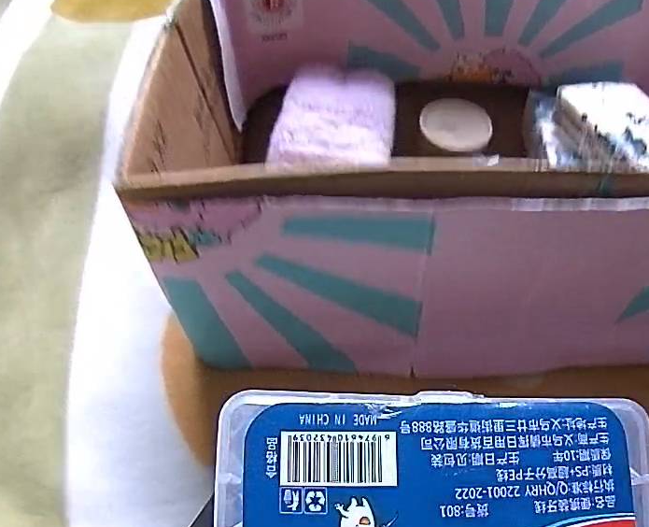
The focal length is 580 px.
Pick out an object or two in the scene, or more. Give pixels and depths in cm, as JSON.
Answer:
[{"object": "pink cardboard box", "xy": [500, 283], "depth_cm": 17.1}, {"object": "round white lid", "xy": [455, 126], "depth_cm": 26.1}]

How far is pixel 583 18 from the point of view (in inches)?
10.42

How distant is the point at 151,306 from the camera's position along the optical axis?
0.25 metres

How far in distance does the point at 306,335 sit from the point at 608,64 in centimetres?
22.5

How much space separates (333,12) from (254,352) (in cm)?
17.3

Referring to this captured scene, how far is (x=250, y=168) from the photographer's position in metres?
0.14

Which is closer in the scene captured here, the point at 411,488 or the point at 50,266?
the point at 411,488

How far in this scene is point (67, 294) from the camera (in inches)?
9.95

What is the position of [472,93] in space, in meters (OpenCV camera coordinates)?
(0.078, -0.095, 0.302)

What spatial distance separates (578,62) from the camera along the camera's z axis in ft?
0.93

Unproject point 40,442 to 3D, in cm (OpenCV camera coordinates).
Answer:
(-12.0, 6.7, 20.9)

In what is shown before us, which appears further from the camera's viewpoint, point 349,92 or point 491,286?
point 349,92

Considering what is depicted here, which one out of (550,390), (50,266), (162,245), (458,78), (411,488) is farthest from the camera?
(458,78)

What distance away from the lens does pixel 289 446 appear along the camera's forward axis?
91mm

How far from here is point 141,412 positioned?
0.705ft

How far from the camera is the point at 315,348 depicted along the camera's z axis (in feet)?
0.68

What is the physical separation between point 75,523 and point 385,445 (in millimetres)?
158

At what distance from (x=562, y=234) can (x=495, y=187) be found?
0.03 m
